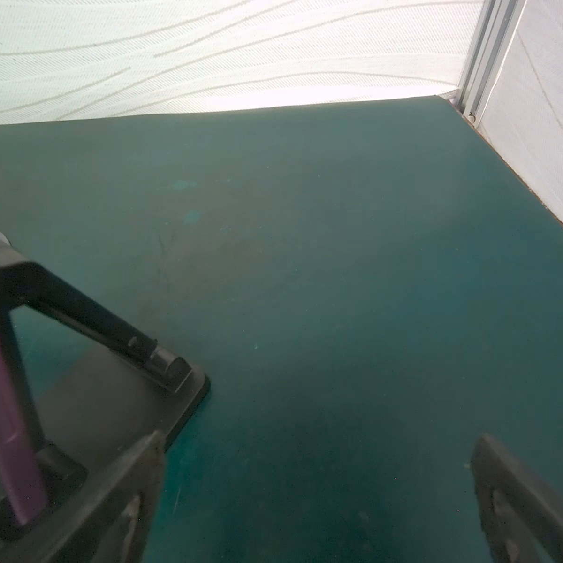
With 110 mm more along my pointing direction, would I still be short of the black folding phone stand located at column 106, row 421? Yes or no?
no
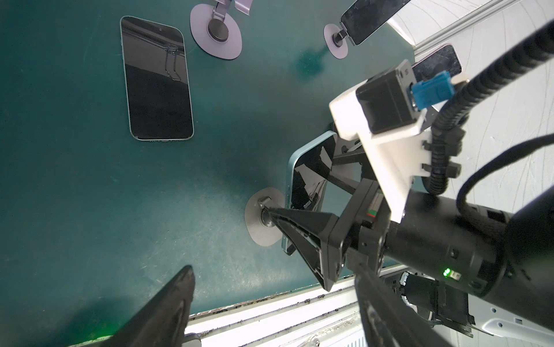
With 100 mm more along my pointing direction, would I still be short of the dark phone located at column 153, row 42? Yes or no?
yes
